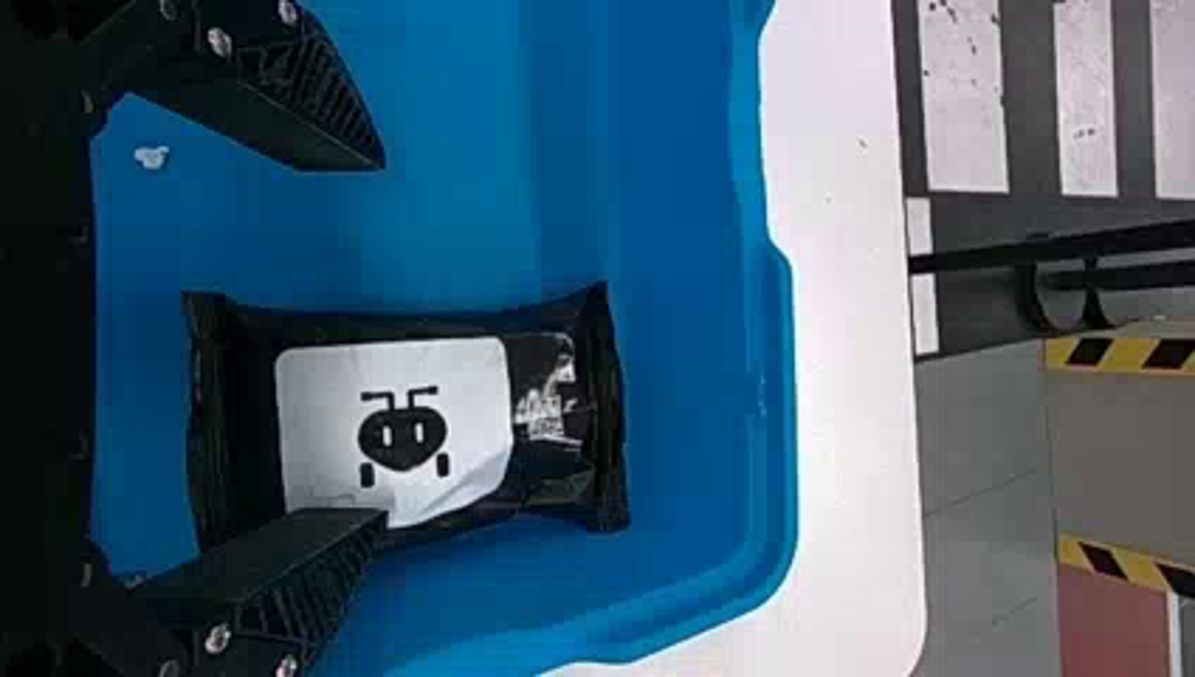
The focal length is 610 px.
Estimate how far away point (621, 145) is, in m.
0.246
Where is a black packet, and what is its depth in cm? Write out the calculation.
Position in the image: (438, 418)
Opposite edges: (189, 422), (620, 413)
Apparent size = sqrt((620 - 189)^2 + (422 - 413)^2) = 431 px
Physical size: about 12.9 cm
Distance from the camera = focal length * physical size / apparent size = 610 * 12.9 / 431 = 18.3 cm
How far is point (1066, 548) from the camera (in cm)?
191.6
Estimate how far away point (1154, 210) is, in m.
2.337
